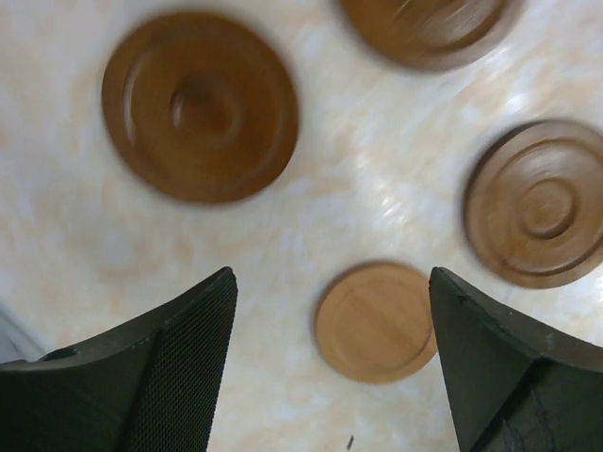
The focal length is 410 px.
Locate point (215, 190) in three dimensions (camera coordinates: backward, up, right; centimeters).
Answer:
(-24.2, 2.1, -5.0)

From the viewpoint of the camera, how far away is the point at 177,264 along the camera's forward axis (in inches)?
10.42

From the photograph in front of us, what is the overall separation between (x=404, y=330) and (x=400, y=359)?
23 mm

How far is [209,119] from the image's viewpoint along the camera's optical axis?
23.5 cm

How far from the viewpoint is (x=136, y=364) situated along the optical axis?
0.074 m

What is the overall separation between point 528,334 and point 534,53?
0.213m

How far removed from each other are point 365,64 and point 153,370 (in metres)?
0.205

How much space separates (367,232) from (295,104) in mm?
90

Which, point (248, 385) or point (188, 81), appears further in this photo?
point (248, 385)

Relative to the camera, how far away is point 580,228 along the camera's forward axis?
0.251 metres

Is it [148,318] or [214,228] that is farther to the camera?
[214,228]

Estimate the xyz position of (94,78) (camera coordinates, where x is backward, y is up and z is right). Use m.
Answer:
(-0.236, 0.083, -0.115)

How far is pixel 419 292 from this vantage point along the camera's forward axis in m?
0.268

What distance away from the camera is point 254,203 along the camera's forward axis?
0.254 meters

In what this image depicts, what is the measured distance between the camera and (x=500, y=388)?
8.5cm

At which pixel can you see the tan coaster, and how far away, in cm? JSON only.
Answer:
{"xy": [377, 322], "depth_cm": 27.3}

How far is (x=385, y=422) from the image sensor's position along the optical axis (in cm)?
29.8

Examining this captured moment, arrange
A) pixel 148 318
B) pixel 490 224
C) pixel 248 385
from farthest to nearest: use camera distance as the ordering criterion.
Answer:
1. pixel 248 385
2. pixel 490 224
3. pixel 148 318
